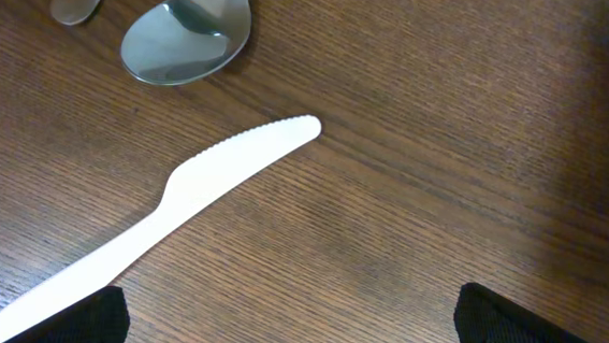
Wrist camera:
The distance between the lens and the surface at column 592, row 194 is 6.5 inches.
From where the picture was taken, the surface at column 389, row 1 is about 6.7 inches away.
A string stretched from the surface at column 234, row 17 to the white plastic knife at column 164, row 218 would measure 3.8 inches.
